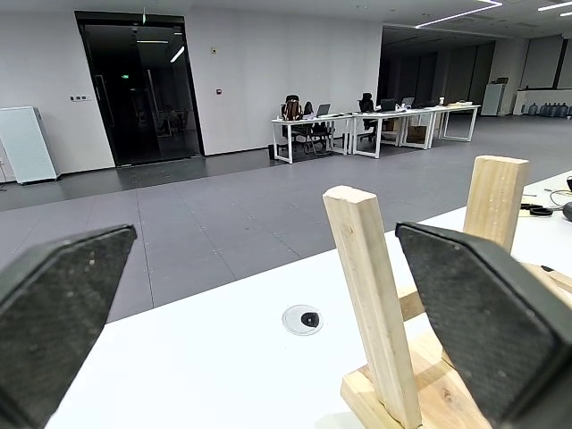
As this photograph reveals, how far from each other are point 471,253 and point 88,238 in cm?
9.6

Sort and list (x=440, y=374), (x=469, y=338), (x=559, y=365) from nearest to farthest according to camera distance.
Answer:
(x=559, y=365) < (x=469, y=338) < (x=440, y=374)

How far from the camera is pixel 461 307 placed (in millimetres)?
66

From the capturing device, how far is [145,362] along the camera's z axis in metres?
0.35

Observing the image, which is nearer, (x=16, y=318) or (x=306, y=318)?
(x=16, y=318)

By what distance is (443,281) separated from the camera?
73 millimetres

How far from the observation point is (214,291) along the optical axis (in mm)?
483

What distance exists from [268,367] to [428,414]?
6.90 inches

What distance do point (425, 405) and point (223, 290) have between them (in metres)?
0.34

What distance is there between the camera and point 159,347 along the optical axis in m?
0.37

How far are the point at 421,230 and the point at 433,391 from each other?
0.27 meters

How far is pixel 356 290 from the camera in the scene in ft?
0.69

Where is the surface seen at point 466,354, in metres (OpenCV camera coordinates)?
(0.044, 0.031, 0.066)

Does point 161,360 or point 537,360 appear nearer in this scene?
point 537,360

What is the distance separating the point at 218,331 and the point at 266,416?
146 mm

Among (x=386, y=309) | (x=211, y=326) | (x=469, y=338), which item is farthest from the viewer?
(x=211, y=326)

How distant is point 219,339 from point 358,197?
0.31 meters

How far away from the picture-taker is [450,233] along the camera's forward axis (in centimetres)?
7.3

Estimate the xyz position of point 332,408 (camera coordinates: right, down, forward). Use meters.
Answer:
(0.050, 0.190, 0.283)

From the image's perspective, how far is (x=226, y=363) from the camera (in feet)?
1.13

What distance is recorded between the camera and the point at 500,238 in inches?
8.77

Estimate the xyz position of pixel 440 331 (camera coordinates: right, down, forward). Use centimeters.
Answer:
(4.5, 3.0, 7.8)

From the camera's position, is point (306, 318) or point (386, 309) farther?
point (306, 318)
